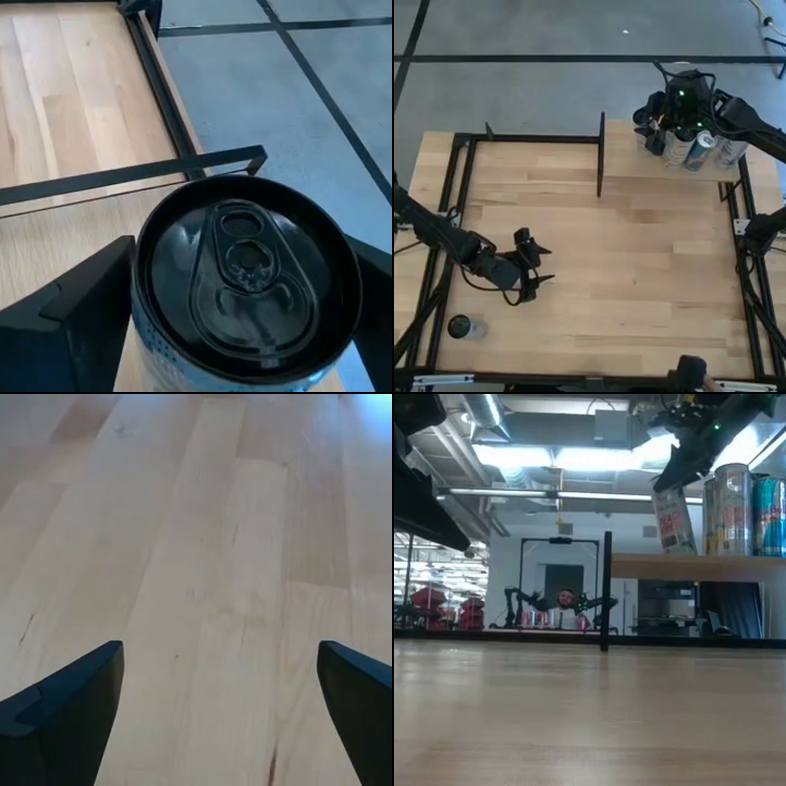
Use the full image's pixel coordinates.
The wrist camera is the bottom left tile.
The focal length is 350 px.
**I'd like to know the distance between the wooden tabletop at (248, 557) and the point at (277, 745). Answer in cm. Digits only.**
12.7

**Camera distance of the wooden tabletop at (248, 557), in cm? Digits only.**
25.6

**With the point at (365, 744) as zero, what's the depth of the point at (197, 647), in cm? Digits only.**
13.4

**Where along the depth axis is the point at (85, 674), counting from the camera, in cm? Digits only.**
7.9

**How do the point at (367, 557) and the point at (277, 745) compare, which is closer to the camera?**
point at (277, 745)

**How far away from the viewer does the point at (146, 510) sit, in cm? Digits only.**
28.5

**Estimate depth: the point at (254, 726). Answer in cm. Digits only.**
19.1

